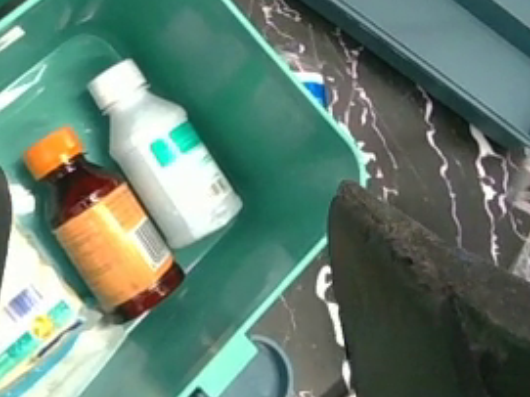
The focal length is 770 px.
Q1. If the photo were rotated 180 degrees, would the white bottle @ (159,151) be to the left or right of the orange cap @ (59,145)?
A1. left

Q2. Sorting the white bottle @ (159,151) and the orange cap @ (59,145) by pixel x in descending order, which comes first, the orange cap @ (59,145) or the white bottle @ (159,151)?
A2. the white bottle

